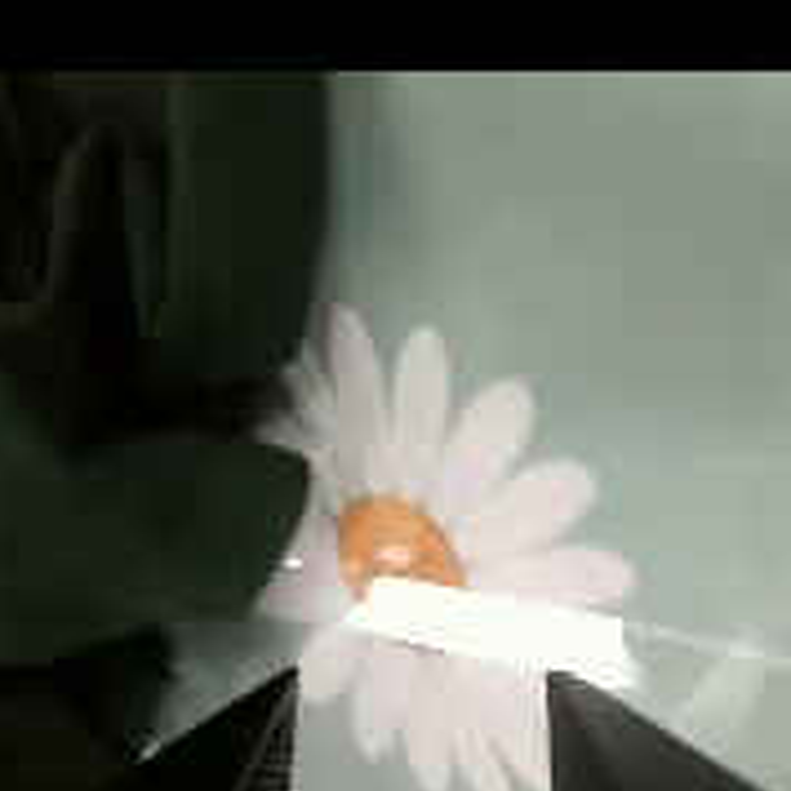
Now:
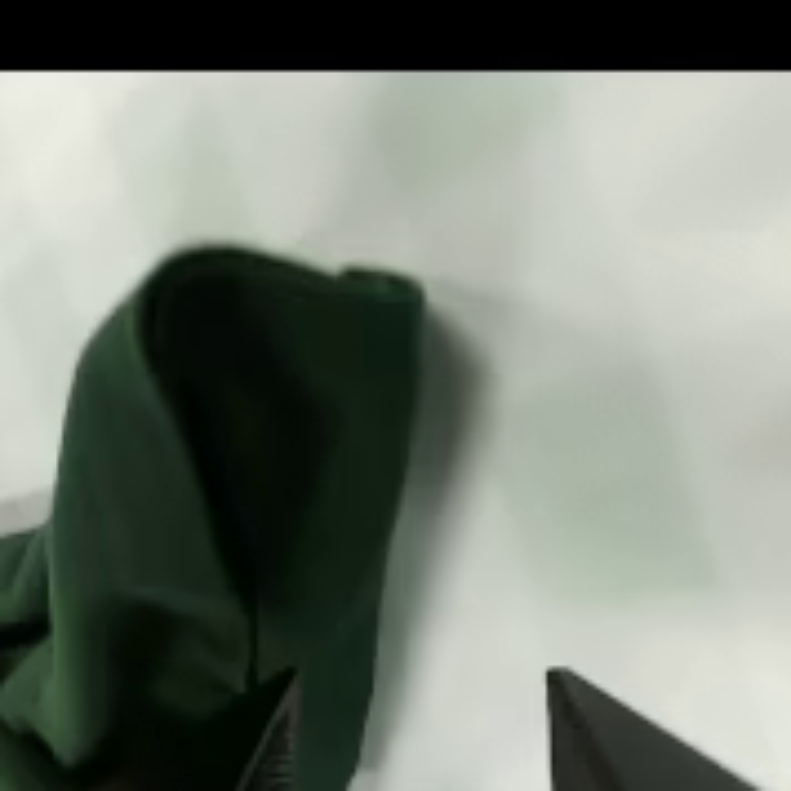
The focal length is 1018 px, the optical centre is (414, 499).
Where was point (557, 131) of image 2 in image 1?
out of view
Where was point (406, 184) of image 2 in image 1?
out of view
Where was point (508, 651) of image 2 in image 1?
out of view
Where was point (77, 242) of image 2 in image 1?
out of view
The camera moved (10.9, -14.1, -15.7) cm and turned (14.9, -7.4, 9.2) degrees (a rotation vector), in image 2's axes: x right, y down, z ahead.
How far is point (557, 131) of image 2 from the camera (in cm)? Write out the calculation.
In image 1: out of view, so can't triangulate
Depth by eye: about 17.9 cm
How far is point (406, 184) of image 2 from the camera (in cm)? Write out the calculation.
In image 1: out of view, so can't triangulate
Depth by eye: about 20.4 cm
